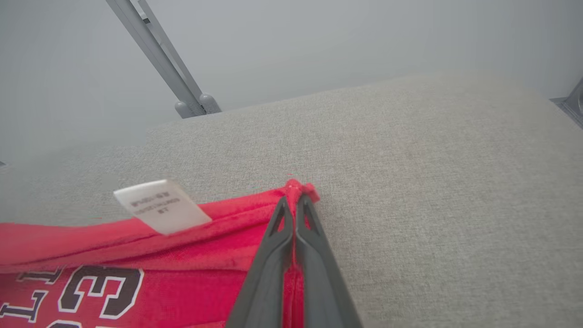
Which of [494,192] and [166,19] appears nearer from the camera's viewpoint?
[494,192]

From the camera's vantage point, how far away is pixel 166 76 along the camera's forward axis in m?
0.568

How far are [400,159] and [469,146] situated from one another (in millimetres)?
58

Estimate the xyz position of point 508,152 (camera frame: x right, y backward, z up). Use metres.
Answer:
(0.174, -0.174, 0.024)

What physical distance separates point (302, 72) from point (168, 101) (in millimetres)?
384

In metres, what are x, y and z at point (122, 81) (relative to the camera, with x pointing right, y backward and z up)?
(-0.449, -0.583, 0.267)

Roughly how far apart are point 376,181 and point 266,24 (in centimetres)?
45.0

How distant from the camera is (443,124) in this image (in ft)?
0.679

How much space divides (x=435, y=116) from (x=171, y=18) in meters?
0.549

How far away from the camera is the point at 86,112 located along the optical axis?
67.5 centimetres

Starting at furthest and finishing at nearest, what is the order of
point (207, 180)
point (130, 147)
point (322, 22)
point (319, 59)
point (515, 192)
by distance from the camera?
point (319, 59), point (322, 22), point (130, 147), point (207, 180), point (515, 192)

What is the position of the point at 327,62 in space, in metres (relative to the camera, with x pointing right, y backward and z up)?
(0.082, -0.515, 0.276)

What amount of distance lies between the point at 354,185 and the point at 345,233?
4.4 centimetres

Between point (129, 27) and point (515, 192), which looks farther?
point (129, 27)

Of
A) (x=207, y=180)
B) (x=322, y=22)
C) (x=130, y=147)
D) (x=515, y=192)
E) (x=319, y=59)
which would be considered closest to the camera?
(x=515, y=192)

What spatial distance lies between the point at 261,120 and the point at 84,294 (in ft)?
0.765

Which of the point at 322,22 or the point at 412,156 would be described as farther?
the point at 322,22

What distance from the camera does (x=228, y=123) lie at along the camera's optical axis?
0.985 feet

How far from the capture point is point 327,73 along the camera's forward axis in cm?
53.6

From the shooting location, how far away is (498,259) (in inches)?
5.18

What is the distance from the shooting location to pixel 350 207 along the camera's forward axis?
0.563 feet

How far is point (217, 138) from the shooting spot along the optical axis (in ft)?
0.908

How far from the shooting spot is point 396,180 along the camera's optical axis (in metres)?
0.179
